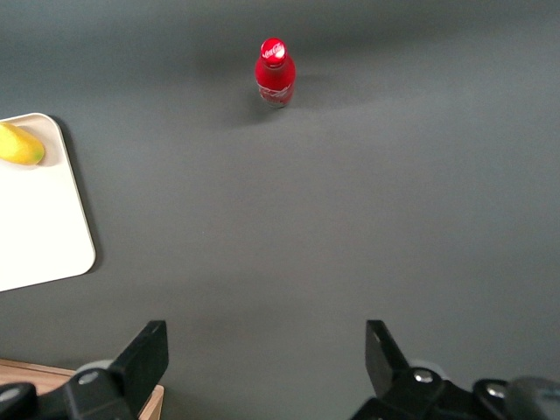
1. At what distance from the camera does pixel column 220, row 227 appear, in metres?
Its depth is about 0.558 metres.
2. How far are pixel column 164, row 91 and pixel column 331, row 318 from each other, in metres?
The distance is about 0.465 metres.
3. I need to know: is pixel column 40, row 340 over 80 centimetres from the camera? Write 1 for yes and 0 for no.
0
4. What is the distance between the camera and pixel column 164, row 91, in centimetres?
Roughly 53.4 centimetres from the viewpoint.
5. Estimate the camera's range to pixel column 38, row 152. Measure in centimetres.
Its depth is about 52.1 centimetres.
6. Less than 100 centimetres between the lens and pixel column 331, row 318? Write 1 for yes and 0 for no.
1
